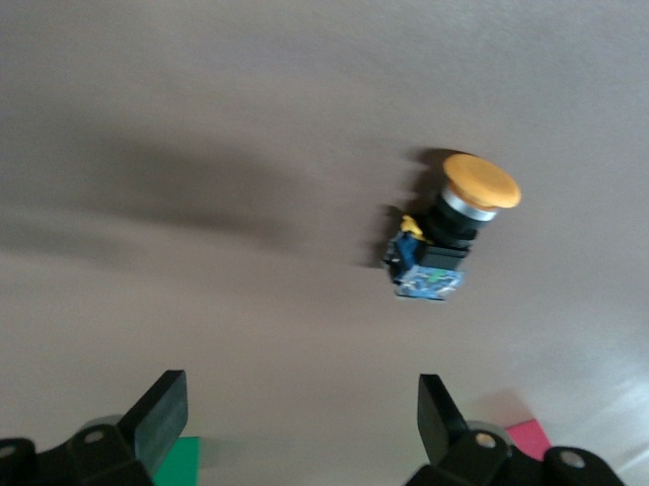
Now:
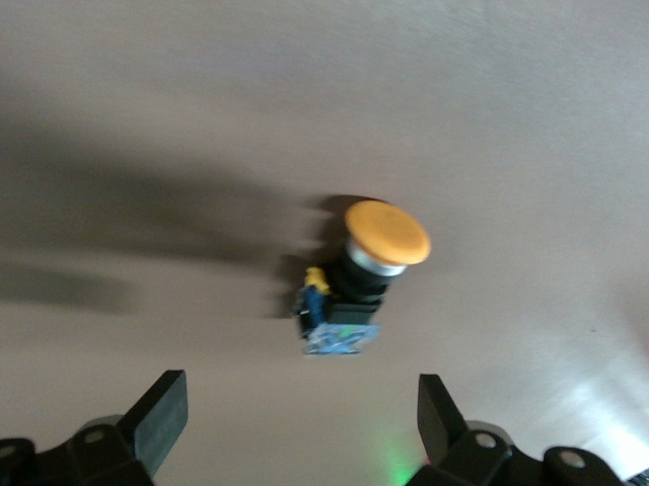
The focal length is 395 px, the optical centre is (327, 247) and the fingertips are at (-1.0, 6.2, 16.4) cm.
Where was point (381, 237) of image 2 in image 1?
[477, 182]
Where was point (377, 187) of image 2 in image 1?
[470, 142]
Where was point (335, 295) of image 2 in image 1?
[427, 240]
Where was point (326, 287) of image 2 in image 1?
[420, 232]
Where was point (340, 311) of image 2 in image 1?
[432, 254]
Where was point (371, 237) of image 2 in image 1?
[468, 182]
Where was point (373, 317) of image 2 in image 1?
[461, 263]
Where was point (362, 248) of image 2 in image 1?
[459, 192]
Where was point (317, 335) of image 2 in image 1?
[410, 278]
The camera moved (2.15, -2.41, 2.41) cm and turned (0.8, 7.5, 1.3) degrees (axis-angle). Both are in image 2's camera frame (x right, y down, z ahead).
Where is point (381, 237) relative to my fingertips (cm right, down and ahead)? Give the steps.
In image 1: (477, 182)
Lens distortion: small
With the camera's turn undone = (477, 182) rotated by (-0.8, -7.5, -1.3) degrees = (419, 187)
Disparity in y = 187 − 237 = -50 px
Pixels from centre = 187 − 247 = -60 px
Depth = (focal length × move down − pixels from centre × move ahead) ÷ disparity = (395 × (-2.41) − (-60) × 2.41) ÷ (-50) = (-951.95 − (-144.6)) ÷ (-50) = -807.35 ÷ (-50) = 16.1 cm
Right of the camera = (x − centre x) × depth ÷ focal length = (381 − 327) × 16.1 ÷ 395 = 2.2 cm
Down from the camera = (y − centre y) × depth ÷ focal length = (237 − 247) × 16.1 ÷ 395 = -0.4 cm
Offset = (right, down, depth) − fingertips = (2.2, -0.4, 16.1) − (-1.0, 6.2, 16.4) = (3.2, -6.6, -0.3) cm
Between the fingers? no
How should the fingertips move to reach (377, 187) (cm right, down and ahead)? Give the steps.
In image 1: (470, 142)
Lens distortion: small
With the camera's turn undone = (470, 142) rotated by (-0.8, -7.5, -1.3) degrees = (411, 149)
Disparity in y = 149 − 187 = -38 px
Pixels from centre = 149 − 247 = -98 px
Depth = (focal length × move down − pixels from centre × move ahead) ÷ disparity = (395 × (-2.41) − (-98) × 2.41) ÷ (-38) = (-951.95 − (-236.18)) ÷ (-38) = -715.77 ÷ (-38) = 18.8 cm
Right of the camera = (x − centre x) × depth ÷ focal length = (377 − 327) × 18.8 ÷ 395 = 2.4 cm
Down from the camera = (y − centre y) × depth ÷ focal length = (187 − 247) × 18.8 ÷ 395 = -2.9 cm
Offset = (right, down, depth) − fingertips = (2.4, -2.9, 18.8) − (-1.0, 6.2, 16.4) = (3.4, -9.1, 2.4) cm
Between the fingers? no
